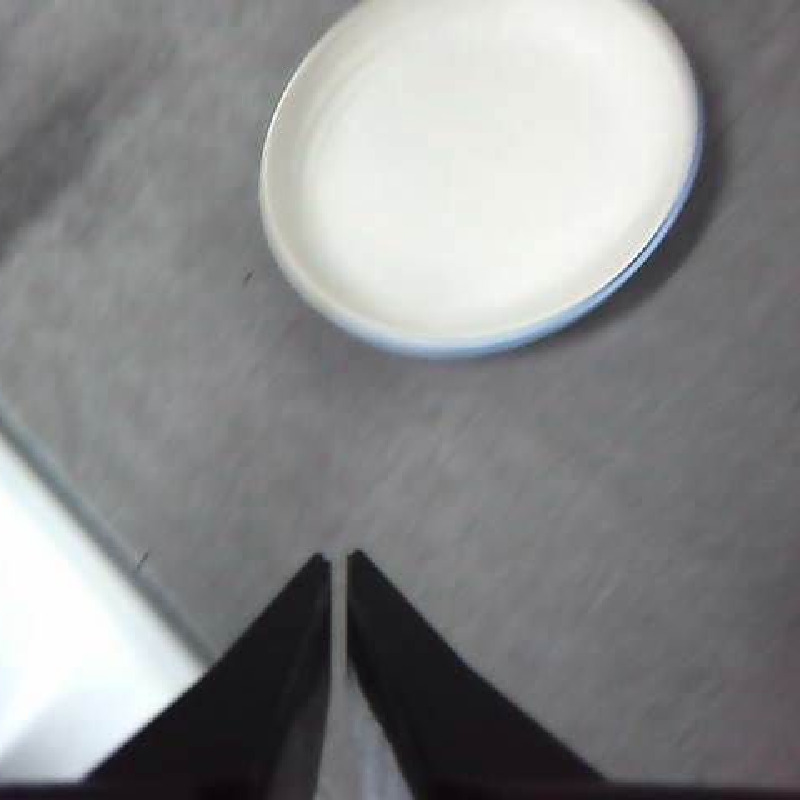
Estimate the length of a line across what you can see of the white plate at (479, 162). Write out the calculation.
Real size ≈ 21.3 cm
Opposite edges: (260, 177), (692, 177)
Apparent size = 692 - 260 = 432 px
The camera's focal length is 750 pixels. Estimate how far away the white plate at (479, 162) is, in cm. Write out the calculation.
Depth = focal length · real size / apparent size = 750 · 21.3 / 432 = 37.0 cm
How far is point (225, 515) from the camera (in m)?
0.38
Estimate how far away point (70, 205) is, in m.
0.48
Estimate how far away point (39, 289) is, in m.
0.47
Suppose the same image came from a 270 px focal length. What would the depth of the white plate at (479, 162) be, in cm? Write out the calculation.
Depth = focal length · real size / apparent size = 270 · 21.3 / 432 = 13.3 cm
